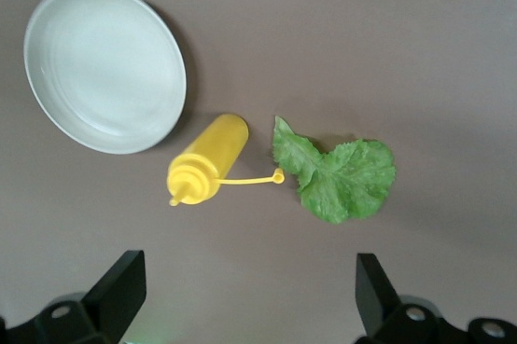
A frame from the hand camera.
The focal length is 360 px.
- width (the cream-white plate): 20 cm
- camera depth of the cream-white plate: 44 cm
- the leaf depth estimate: 43 cm
